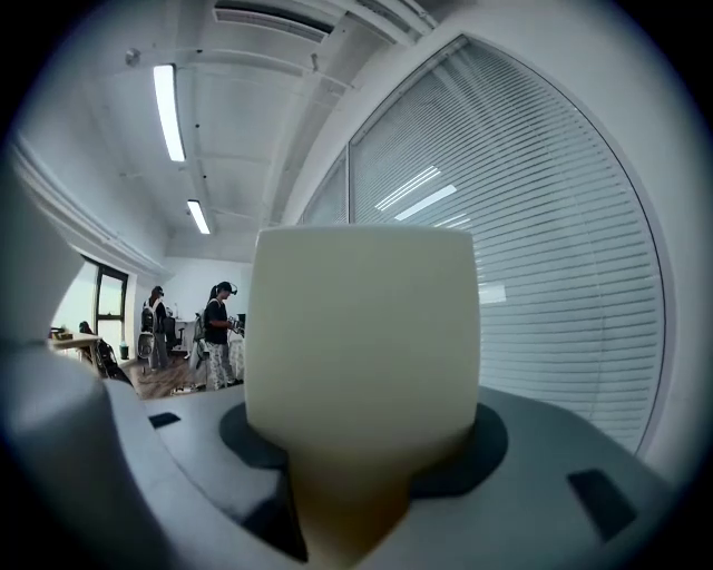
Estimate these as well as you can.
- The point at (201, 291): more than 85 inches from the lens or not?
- Yes.
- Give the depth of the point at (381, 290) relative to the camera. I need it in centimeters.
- 6.5 centimeters.
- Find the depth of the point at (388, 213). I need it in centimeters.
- 69.6 centimeters.
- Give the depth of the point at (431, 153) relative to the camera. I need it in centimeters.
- 50.6 centimeters.
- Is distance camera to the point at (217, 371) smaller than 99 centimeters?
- No.
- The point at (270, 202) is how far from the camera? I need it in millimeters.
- 3023 millimeters.
